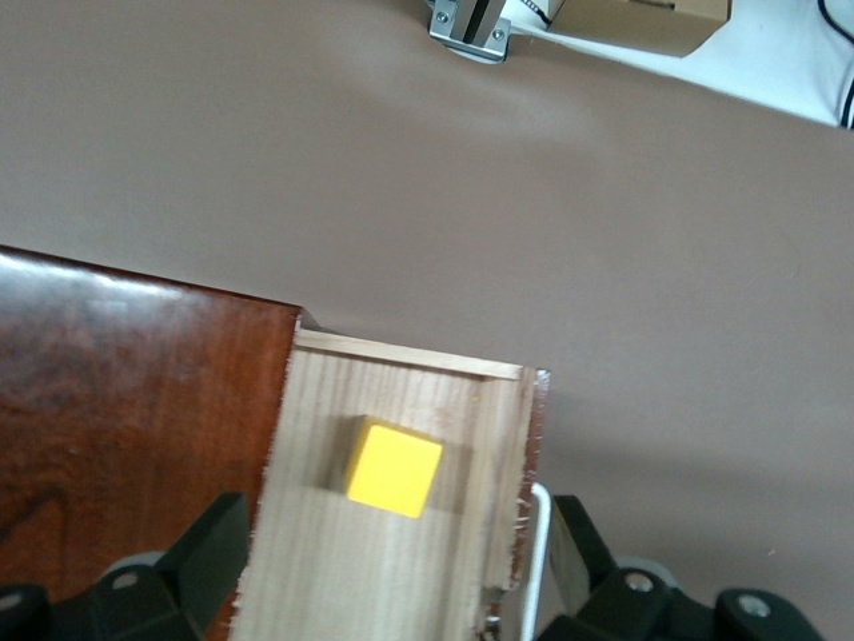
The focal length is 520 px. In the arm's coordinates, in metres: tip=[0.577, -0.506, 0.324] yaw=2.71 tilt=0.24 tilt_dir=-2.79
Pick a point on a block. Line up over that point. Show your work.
Block: at (394, 468)
Where the gripper would land: (371, 446)
Error right in the image ≈ 0.014 m
Error up in the image ≈ -0.013 m
Image right, in the arm's axes = (cos(yaw), sin(yaw)) = (cos(2.71), sin(2.71)) = (-0.908, 0.418)
Image up, in the arm's axes = (-sin(yaw), cos(yaw)) = (-0.418, -0.908)
Move = error right * image right + error up * image up = 0.014 * (-0.908, 0.418) + (-0.013) * (-0.418, -0.908) = (-0.007, 0.018) m
Goal = tip + move = (0.577, -0.506) + (-0.007, 0.018) = (0.570, -0.488) m
Length of the move = sqrt((-0.007)^2 + 0.018^2) = 0.019 m
Already lined up (within 0.02 m)? 0.019 < 0.02, so yes
